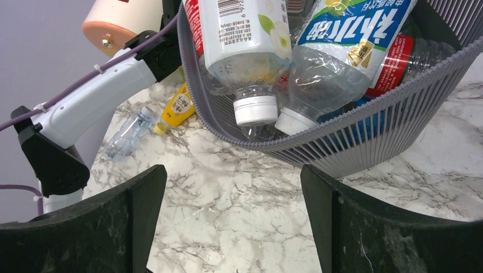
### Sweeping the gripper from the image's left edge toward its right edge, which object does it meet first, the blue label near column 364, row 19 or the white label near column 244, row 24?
the white label

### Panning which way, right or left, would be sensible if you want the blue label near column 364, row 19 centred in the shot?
right

